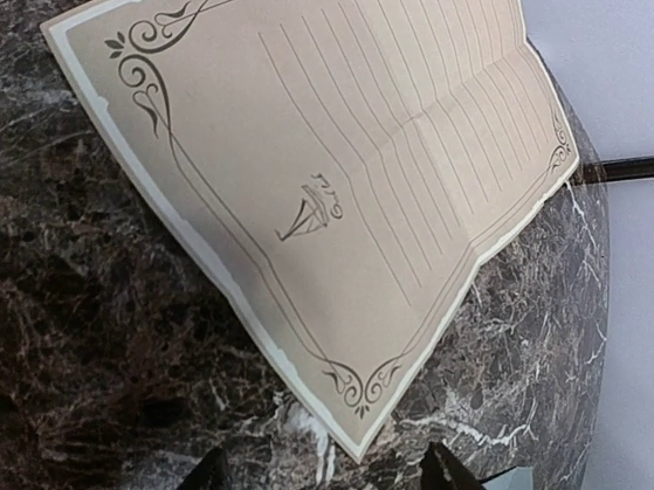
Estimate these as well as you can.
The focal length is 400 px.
Next: pixel (204, 74) or pixel (11, 428), which is closer to the camera? Reply in plain English. Out of pixel (204, 74) and pixel (11, 428), closest to the camera is pixel (11, 428).
Estimate the distance from the camera to pixel (366, 398). Reply in plain English. The z-distance from the camera to pixel (366, 398) is 0.152 metres.
From where this photo was taken, how far away is pixel (337, 288)? Reply in plain English. From the look of it, pixel (337, 288) is 0.142 metres from the camera.
